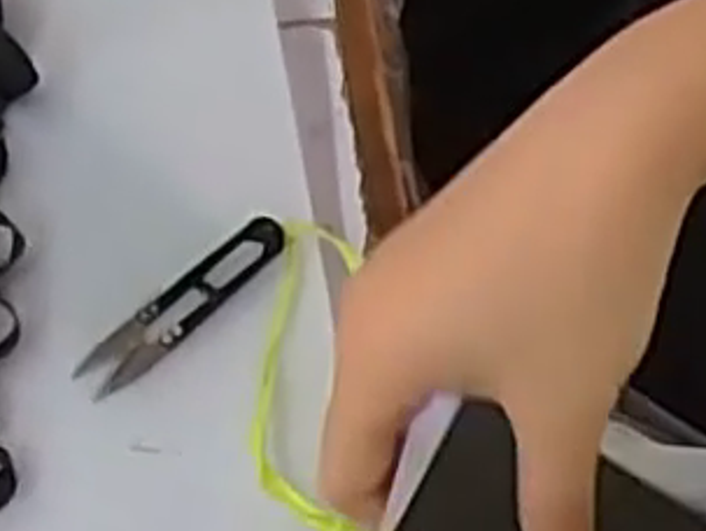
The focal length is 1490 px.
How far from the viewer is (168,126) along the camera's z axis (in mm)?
664

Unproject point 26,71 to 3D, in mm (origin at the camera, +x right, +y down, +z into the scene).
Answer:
(-145, -86, 653)

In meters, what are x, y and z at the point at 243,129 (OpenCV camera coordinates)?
(-0.049, -0.061, 0.664)

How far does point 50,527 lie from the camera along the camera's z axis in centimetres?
56.8

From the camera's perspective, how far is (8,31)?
67.4cm

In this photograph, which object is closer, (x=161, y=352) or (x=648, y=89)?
(x=648, y=89)

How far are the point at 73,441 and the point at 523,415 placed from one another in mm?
279

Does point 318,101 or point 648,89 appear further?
point 318,101

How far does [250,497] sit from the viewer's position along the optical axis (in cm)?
57.1

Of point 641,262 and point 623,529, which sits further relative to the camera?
point 623,529

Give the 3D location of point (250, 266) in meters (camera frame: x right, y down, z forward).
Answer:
(-0.043, 0.000, 0.617)

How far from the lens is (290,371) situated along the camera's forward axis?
0.596 metres

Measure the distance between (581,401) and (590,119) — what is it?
66mm

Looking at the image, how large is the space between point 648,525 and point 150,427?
0.805 ft

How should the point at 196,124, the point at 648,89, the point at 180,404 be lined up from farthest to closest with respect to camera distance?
the point at 196,124, the point at 180,404, the point at 648,89

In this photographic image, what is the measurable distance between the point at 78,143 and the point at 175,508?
176 millimetres

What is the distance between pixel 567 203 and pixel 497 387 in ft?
0.150

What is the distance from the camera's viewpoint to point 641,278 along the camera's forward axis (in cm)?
34.3

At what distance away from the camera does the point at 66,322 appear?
60.6 centimetres

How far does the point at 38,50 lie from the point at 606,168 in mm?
399

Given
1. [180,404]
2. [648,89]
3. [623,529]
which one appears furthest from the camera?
[180,404]

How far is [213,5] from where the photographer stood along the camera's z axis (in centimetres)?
71.2

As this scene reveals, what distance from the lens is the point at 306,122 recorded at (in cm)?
67.9
